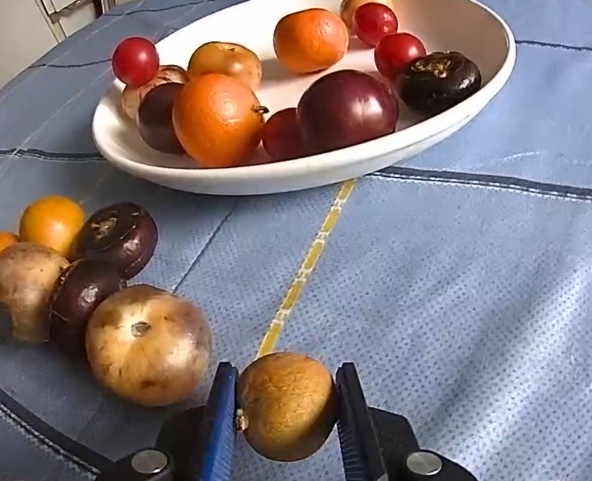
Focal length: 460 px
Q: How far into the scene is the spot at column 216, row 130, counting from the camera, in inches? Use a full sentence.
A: The distance between the lens and the spot at column 216, row 130 is 7.7 in.
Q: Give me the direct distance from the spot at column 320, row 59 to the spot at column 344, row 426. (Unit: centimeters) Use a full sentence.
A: The distance separating the spot at column 320, row 59 and the spot at column 344, row 426 is roughly 22.2 cm.
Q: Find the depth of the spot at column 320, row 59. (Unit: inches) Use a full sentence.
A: The camera is separated from the spot at column 320, row 59 by 10.2 in.
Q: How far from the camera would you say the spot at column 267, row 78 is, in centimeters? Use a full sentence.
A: Looking through the camera, the spot at column 267, row 78 is about 29.3 cm away.
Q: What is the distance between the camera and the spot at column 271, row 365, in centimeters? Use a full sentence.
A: In this image, the depth of the spot at column 271, row 365 is roughly 11.2 cm.
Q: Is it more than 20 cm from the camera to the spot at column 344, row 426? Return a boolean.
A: false
